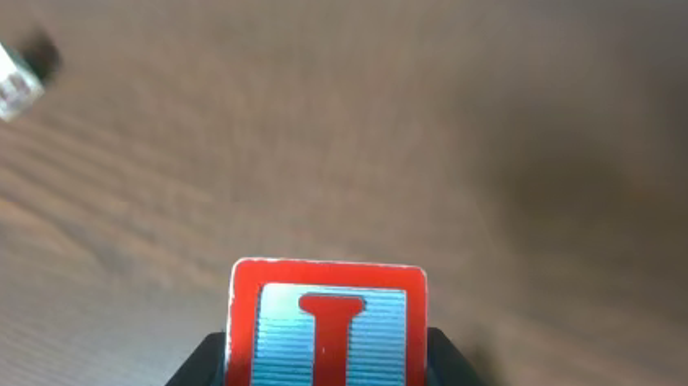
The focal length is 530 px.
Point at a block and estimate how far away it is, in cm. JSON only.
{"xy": [328, 318], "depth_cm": 7.8}
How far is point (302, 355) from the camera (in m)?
0.077
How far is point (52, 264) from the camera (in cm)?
28.4
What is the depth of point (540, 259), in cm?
24.8
